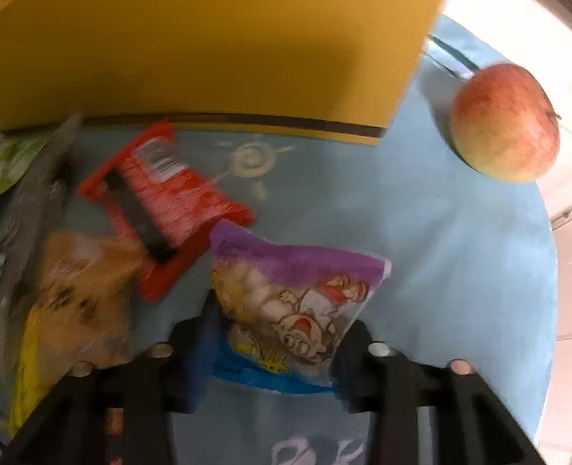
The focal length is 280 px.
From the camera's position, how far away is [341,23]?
3.28 inches

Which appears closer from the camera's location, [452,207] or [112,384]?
[112,384]

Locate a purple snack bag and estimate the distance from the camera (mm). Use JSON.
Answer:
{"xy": [298, 298], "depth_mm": 94}

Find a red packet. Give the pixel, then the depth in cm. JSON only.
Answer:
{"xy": [165, 188], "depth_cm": 11.8}

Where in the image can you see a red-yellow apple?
(504,123)

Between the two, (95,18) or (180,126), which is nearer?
(95,18)

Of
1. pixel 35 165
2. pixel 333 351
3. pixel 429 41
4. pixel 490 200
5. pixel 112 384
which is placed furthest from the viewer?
pixel 429 41

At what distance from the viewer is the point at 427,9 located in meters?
0.068

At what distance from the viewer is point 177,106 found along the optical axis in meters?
0.137

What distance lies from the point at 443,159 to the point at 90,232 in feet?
0.720

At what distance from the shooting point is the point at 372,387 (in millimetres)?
69

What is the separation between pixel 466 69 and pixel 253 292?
26.9 cm

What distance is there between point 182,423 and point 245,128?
159 mm

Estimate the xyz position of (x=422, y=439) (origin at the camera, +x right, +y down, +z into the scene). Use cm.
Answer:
(7.2, 10.6, 10.3)

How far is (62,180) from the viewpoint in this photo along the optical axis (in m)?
0.122

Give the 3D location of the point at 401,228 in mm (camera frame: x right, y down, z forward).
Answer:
(61, -2, 141)

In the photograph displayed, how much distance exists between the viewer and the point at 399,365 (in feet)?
0.235

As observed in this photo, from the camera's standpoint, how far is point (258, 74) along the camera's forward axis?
114 millimetres

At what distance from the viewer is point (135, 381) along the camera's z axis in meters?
0.061

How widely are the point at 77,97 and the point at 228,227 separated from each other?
0.129 metres
